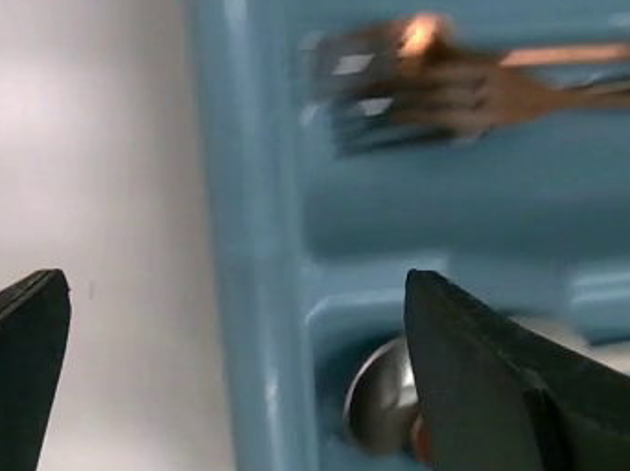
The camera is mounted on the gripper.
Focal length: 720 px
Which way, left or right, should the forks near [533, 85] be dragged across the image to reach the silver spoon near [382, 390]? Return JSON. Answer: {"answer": "left"}
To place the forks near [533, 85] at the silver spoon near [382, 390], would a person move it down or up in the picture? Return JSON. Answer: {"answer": "down"}
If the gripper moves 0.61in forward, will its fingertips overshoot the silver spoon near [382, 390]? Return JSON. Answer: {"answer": false}
